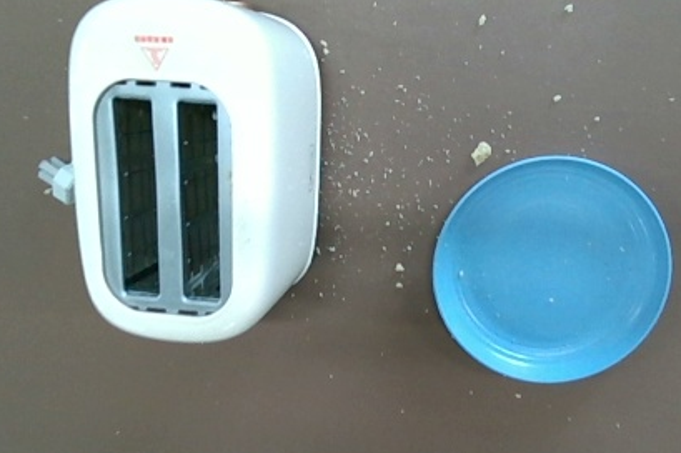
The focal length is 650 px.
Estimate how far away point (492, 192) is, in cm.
53.7
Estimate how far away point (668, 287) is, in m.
0.537
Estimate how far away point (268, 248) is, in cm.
42.4
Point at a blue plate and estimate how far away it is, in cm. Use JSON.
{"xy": [551, 272], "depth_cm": 56.0}
